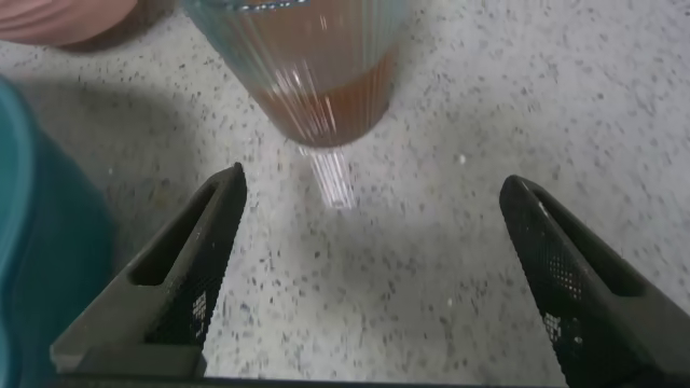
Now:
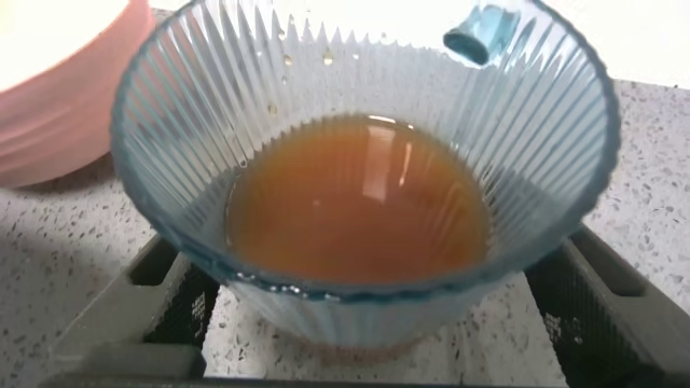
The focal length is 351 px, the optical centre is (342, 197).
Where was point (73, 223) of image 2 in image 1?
[121, 71]
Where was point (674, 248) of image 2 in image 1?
[586, 42]
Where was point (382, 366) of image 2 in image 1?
[356, 139]
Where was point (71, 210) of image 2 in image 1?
[116, 62]
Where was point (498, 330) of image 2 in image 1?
[439, 110]
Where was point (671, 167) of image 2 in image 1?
out of view
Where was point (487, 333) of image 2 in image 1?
[431, 113]
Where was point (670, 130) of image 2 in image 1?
out of view
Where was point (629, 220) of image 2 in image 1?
[556, 24]
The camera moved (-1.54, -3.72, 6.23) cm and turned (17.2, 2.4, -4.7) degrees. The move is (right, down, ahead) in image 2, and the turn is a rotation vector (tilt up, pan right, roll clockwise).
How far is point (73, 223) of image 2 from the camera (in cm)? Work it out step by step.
In image 1: (121, 71)
Lens distortion: small
Corrected for the turn = (121, 71) rotated by (-17.2, -2.4, 4.7) degrees = (122, 162)
Shift in y = 162 - 223 = -61 px
Pixels from centre = 162 - 197 = -35 px
Depth = (focal length * move down - pixels from centre * move ahead) / shift = (351 * (-3.72) - (-35) * 6.23) / (-61) = (-1305.72 - (-218.05)) / (-61) = -1087.67 / (-61) = 17.8 cm
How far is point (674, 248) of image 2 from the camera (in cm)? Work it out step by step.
In image 1: (586, 42)
Lens distortion: small
Corrected for the turn = (586, 42) rotated by (-17.2, -2.4, 4.7) degrees = (555, 176)
Shift in x = 555 - 674 = -119 px
Pixels from centre = 555 - 342 = 213 px
Depth = (focal length * move right - pixels from centre * move ahead) / shift = (351 * (-1.54) - 213 * 6.23) / (-119) = (-540.54 - 1326.99) / (-119) = -1867.53 / (-119) = 15.7 cm
